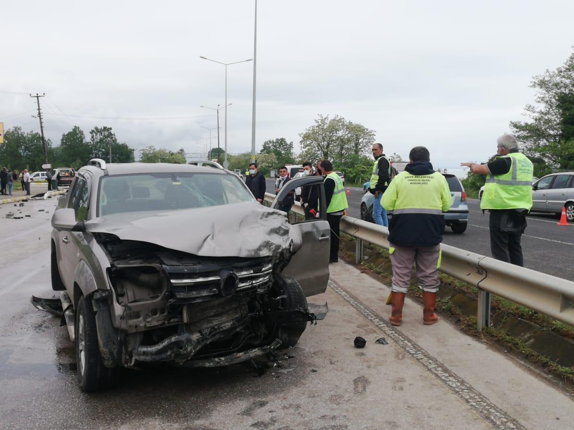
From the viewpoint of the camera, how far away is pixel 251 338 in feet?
14.2

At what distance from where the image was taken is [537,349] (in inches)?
193

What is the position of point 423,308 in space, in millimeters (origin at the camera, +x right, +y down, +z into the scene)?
(1486, 1021, 5904)

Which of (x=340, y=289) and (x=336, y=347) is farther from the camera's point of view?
(x=340, y=289)

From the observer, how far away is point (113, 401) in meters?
3.92

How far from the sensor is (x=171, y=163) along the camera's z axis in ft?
20.0

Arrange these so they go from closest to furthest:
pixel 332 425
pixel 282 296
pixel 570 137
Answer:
1. pixel 332 425
2. pixel 282 296
3. pixel 570 137

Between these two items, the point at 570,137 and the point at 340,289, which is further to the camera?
the point at 570,137

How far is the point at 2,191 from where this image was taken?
34.6m

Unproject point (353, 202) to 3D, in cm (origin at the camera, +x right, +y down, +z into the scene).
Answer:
(330, -65, 2707)

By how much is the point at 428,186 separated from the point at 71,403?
155 inches

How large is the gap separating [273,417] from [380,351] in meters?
1.70

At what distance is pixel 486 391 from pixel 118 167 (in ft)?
13.2

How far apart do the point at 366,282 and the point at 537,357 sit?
3433mm

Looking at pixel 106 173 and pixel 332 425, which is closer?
pixel 332 425

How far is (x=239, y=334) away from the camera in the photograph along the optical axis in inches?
166

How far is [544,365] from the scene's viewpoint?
15.2 ft

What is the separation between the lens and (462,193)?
13.5 metres

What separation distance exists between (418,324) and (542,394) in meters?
1.89

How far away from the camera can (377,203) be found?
36.8ft

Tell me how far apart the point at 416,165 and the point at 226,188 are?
2044 mm

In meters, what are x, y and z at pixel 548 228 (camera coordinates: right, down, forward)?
(7.26, 0.37, 15.27)

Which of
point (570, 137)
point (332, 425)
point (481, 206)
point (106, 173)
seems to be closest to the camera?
point (332, 425)
